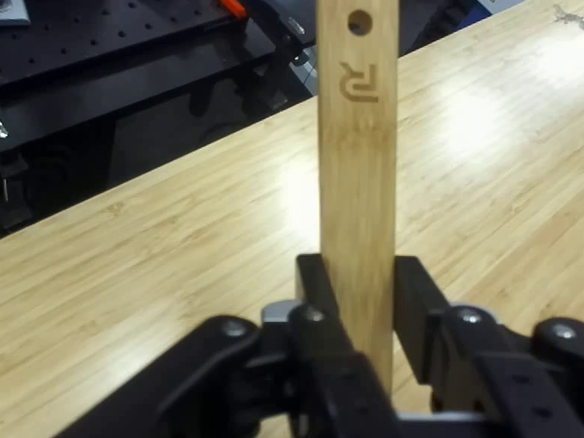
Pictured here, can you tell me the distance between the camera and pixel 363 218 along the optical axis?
160 millimetres

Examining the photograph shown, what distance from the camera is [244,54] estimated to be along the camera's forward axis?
0.493 metres

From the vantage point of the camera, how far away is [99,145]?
0.450 m

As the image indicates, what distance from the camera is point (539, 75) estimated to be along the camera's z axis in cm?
46.0

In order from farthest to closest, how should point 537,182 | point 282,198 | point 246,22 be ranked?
1. point 246,22
2. point 537,182
3. point 282,198

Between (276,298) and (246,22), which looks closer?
(276,298)

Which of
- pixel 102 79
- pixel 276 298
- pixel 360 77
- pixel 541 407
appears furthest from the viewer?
pixel 102 79

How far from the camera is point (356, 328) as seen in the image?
163 millimetres

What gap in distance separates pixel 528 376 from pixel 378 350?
6.9 centimetres

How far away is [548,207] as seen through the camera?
1.265 feet

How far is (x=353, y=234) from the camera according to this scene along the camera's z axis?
0.527 feet

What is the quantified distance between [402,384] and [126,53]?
32.9 centimetres

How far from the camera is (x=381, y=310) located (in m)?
0.164

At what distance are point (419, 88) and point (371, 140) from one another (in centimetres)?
25.9

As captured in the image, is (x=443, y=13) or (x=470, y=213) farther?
(x=443, y=13)

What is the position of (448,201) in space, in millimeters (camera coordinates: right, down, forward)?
(99, -11, 355)

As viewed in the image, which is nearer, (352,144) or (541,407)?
(541,407)

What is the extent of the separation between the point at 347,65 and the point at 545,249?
10.36 inches

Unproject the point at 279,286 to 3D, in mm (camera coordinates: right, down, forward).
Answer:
(-7, 35, 284)

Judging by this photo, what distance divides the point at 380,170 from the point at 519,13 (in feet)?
1.364

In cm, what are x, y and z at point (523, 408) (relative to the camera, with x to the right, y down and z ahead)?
(3.7, 3.1, 9.1)

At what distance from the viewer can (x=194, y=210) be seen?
0.287 metres

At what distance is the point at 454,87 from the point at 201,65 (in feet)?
0.675
